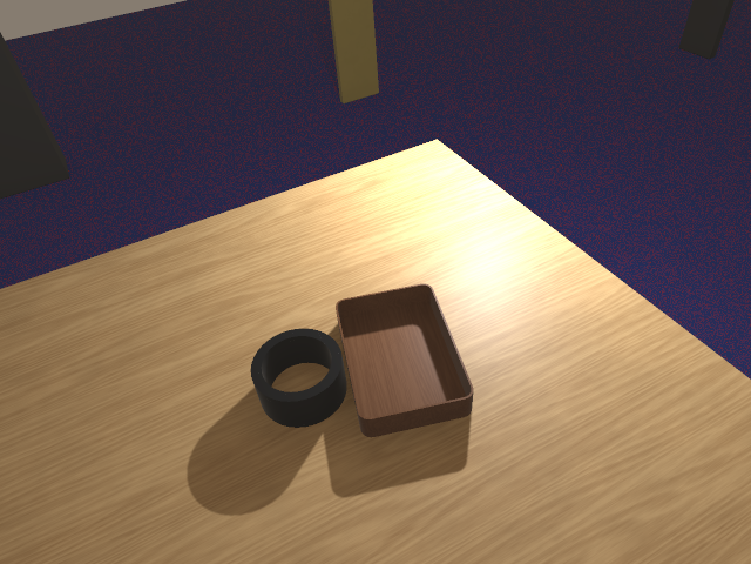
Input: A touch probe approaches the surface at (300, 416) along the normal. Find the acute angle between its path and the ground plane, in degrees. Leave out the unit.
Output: 0
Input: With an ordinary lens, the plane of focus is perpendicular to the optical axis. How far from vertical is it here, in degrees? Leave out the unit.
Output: 43
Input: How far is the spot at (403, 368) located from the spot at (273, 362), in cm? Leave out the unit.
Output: 14.7
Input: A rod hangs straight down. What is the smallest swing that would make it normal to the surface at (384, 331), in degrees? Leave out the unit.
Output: 0
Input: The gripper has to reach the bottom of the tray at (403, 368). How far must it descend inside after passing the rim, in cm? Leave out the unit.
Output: 3.1
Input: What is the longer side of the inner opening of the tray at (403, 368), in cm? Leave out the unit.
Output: 17.2
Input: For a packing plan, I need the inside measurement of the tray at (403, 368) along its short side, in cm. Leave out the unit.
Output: 11.8
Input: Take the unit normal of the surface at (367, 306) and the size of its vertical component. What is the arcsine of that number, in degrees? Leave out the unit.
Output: 0
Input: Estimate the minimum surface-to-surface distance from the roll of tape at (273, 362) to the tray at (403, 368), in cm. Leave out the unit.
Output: 0.4
